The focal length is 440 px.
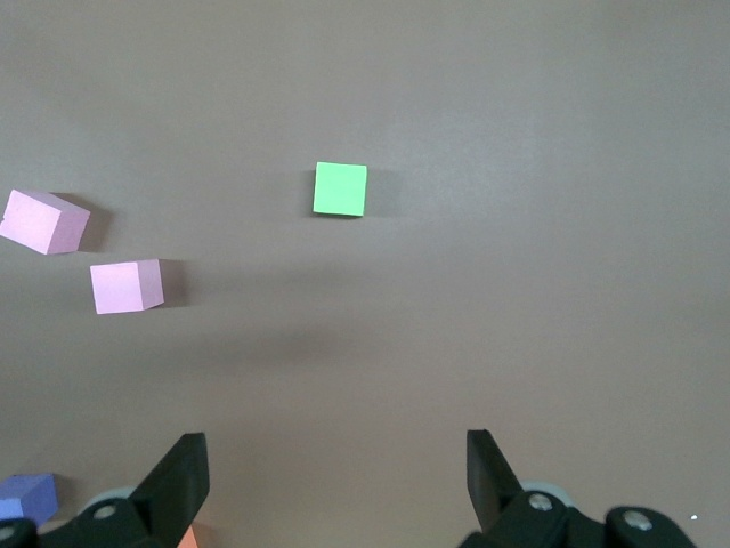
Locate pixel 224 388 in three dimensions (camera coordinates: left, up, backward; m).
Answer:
(0.206, -0.162, -0.630)

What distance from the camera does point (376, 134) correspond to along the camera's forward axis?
1.924ft

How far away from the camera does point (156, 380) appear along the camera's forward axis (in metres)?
0.63

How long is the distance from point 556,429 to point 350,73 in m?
0.58

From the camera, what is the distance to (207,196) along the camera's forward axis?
59.6cm

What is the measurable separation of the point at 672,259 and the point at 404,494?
0.51 m

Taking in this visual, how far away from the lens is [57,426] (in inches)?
24.95

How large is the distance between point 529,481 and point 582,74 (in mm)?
576

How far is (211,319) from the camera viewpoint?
0.62 metres

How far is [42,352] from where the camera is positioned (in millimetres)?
621

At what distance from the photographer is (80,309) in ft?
2.02

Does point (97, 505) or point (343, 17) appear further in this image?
point (343, 17)

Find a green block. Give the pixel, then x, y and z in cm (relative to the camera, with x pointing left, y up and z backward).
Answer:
(341, 190), at (3.2, 10.4, -53.7)

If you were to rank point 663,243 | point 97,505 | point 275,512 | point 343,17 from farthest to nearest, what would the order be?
point 275,512, point 663,243, point 343,17, point 97,505

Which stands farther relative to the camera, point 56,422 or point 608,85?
point 56,422

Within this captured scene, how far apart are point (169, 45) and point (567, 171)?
1.813ft

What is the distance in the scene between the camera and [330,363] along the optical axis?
0.63 m

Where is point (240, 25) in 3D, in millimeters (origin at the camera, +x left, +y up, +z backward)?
(165, 324, -568)
